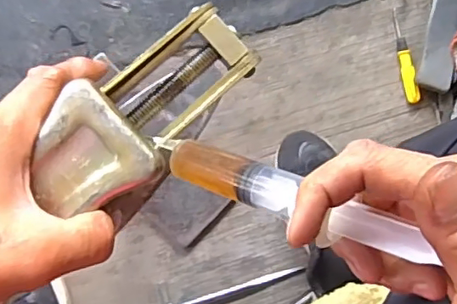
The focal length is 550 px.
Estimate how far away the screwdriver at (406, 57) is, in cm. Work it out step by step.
Edge pixels: (392, 9), (415, 106)
Real size across the view ≈ 13.7 cm
Apparent size = √((415 - 392)² + (106 - 9)²) = 100 px
Distance from the camera = focal length × real size / apparent size = 550 × 13.7 / 100 = 75.3 cm
